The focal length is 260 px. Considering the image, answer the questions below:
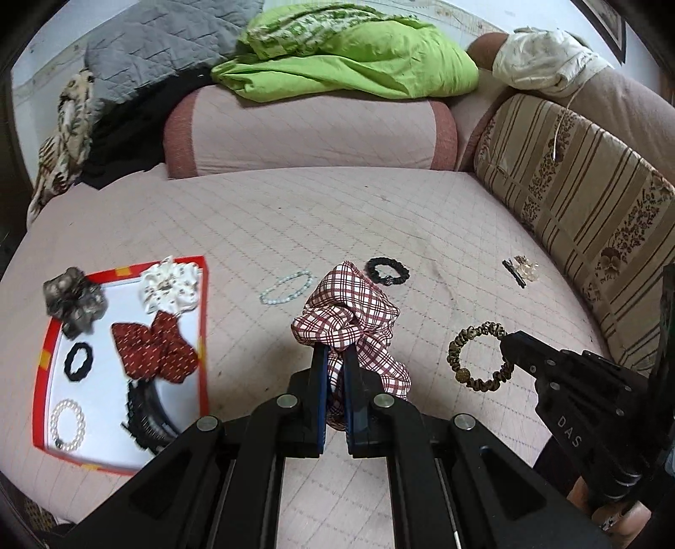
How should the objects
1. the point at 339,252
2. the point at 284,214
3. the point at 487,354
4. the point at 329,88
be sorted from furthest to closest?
1. the point at 329,88
2. the point at 284,214
3. the point at 339,252
4. the point at 487,354

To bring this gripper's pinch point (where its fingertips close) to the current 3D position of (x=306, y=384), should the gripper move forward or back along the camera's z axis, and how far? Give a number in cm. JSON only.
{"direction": "back", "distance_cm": 3.9}

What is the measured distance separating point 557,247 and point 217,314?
651mm

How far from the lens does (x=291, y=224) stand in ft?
1.346

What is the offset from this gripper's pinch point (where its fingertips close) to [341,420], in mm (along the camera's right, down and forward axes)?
(3, 29, -22)

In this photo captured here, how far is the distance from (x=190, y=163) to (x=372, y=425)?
66.2 cm

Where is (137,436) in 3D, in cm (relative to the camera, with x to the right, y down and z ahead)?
(-17.2, 13.4, 14.5)

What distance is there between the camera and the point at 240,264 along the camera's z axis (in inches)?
13.52

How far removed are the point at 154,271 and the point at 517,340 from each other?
0.378 meters

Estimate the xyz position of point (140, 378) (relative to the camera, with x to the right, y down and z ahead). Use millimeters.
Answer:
(-176, 86, 172)

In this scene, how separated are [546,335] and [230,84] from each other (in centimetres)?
81.9

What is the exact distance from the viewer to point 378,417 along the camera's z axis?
0.074 m

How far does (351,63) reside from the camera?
1.480 ft

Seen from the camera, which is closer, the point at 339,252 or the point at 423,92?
the point at 339,252

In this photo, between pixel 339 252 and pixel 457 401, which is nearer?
pixel 457 401

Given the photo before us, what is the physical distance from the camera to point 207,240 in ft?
1.210

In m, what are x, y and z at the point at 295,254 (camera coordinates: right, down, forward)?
(-0.057, -0.040, 0.368)

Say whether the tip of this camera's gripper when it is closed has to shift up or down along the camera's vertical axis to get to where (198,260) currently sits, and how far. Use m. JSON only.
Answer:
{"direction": "up", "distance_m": 0.063}

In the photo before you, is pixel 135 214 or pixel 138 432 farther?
pixel 135 214

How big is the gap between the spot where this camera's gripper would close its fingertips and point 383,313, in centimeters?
3.1

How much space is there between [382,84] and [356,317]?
63.4 centimetres

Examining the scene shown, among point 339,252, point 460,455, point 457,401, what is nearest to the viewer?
point 460,455

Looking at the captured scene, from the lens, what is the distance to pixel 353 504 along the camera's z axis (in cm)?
16.8

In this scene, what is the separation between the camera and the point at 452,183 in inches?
23.50

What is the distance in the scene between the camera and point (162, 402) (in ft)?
0.651

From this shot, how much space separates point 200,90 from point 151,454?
2.464 feet

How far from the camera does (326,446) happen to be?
0.205 meters
